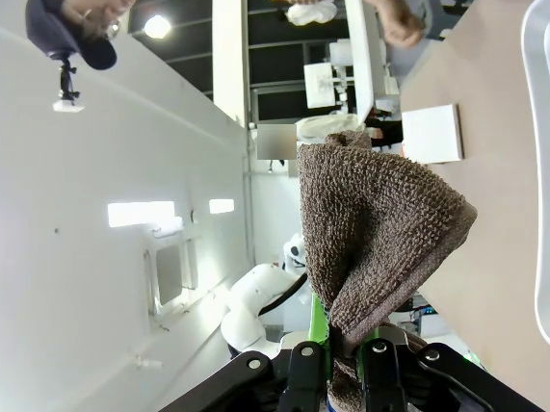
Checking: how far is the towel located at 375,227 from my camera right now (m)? 0.11 m
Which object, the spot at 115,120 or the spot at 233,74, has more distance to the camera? the spot at 233,74
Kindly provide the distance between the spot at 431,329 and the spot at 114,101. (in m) 2.76 m
